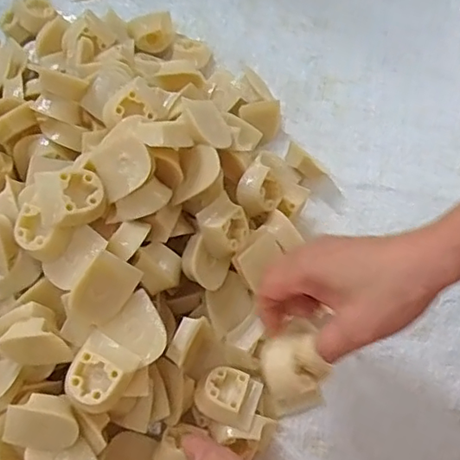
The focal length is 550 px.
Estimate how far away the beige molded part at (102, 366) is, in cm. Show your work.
Endpoints: (118, 343), (78, 407)
Physical span ≈ 4.9 cm
Span in pixels = √((118 − 78)² + (407 − 343)²) = 75 px
Distance from the camera = focal length × physical span ÷ span in pixels = 550 × 4.9 ÷ 75 = 35.9 cm
